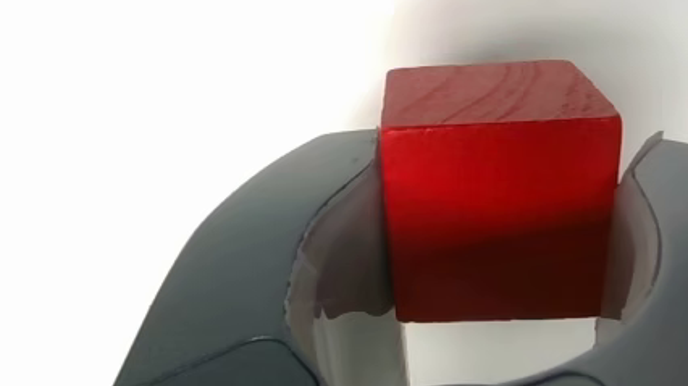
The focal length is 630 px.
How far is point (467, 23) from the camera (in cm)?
23.2
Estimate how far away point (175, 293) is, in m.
0.084
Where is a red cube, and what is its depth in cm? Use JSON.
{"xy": [499, 154], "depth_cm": 10.1}
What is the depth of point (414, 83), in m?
0.127
